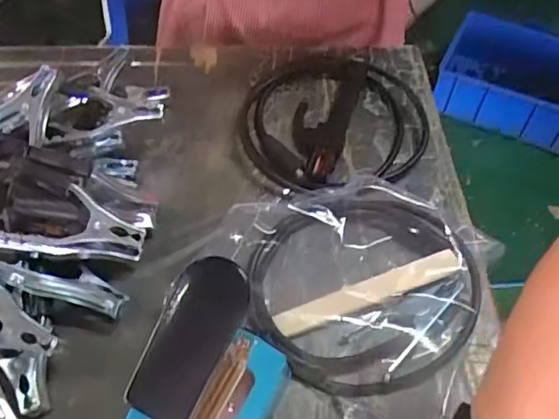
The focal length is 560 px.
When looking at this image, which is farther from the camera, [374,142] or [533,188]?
[533,188]

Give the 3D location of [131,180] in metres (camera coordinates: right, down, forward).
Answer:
(-0.169, -0.033, 0.645)

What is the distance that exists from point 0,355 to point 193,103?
385 mm

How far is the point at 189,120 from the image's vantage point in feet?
2.328

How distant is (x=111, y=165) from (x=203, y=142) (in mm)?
118

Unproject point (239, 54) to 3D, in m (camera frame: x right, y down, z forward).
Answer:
(-0.055, -0.213, 0.777)

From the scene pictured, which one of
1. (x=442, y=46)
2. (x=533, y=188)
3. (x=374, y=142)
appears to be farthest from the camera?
(x=442, y=46)

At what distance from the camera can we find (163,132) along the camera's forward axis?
0.691m

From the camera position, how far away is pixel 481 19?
2.111 meters

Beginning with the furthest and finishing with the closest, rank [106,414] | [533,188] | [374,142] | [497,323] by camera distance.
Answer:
[533,188], [374,142], [497,323], [106,414]

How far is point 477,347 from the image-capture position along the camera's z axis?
1.827 ft

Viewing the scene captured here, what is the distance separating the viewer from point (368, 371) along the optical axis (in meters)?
0.539

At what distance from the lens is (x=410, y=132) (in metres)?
0.734

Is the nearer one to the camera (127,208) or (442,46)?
(127,208)

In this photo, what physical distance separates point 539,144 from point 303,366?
5.438 feet

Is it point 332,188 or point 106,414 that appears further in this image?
point 332,188

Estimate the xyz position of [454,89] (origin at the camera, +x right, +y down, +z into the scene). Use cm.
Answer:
(56.9, -39.1, 184.0)

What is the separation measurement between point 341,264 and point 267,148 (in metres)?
0.174

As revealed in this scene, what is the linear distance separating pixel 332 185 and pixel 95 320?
0.291 m

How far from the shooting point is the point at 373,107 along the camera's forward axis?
2.490 ft

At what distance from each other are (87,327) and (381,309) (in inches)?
11.39

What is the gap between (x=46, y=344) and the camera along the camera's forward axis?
1.623ft

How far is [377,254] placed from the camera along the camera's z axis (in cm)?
60.6
